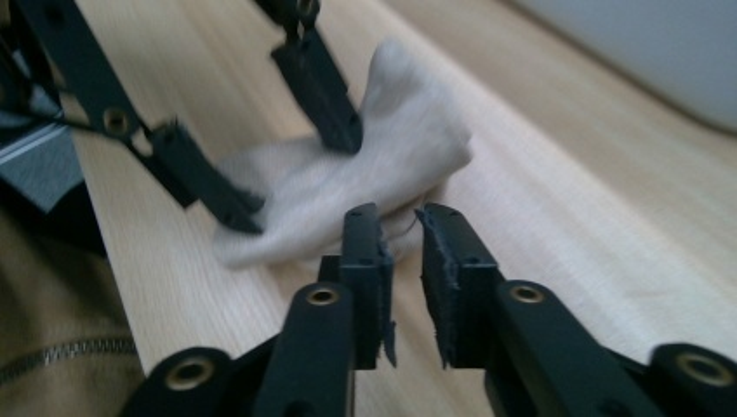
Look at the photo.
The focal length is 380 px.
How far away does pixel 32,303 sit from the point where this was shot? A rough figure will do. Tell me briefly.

Maybe 17 centimeters.

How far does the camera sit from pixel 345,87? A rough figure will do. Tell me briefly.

About 12 centimeters from the camera.

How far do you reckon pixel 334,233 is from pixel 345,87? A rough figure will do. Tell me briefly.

My estimate is 5 centimeters.

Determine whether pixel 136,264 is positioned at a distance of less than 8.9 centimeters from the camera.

No

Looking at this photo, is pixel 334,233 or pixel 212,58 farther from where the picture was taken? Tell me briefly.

Probably pixel 212,58.

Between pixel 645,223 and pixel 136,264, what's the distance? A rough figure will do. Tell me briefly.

Best guess: 19 centimeters.

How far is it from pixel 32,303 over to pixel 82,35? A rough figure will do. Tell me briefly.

About 15 centimeters, straight-line.

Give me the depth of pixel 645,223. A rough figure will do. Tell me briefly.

The camera is 13 centimeters from pixel 645,223.

